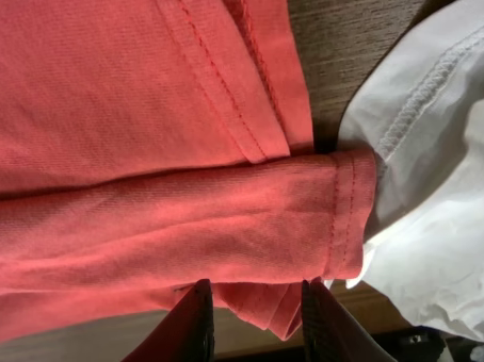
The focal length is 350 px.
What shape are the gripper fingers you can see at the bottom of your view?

They are slim, dark prongs with blunt tips, pointing up into the view.

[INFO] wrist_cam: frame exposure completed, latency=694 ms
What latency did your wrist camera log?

694 ms

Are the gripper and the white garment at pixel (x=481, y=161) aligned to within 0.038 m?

no

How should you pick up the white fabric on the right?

Pinch a raised fold of it gently and lift slowly so that it doesn't drag the cloth beside it.

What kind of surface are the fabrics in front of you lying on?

A dark wooden surface

